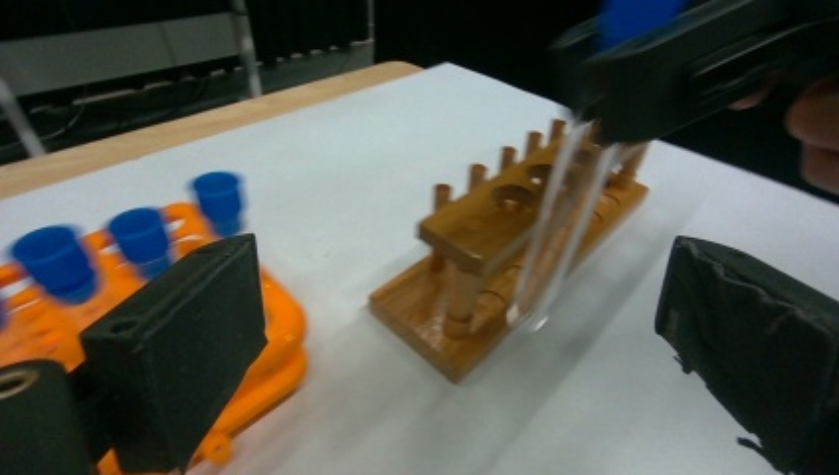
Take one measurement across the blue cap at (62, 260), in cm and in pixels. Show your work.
Real size ~ 1.4 cm
Endpoints: (39, 282), (80, 245)
Size in pixels = sqrt((80 - 39)**2 + (282 - 245)**2) = 55 px
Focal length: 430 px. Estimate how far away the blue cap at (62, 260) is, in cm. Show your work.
Depth = focal length * real size / size in pixels = 430 * 1.4 / 55 = 10.9 cm
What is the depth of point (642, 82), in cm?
9.6
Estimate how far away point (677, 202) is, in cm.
36.2
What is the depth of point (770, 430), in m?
0.064
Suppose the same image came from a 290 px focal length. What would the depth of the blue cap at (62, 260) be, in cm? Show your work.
Depth = focal length * real size / size in pixels = 290 * 1.4 / 55 = 7.4 cm
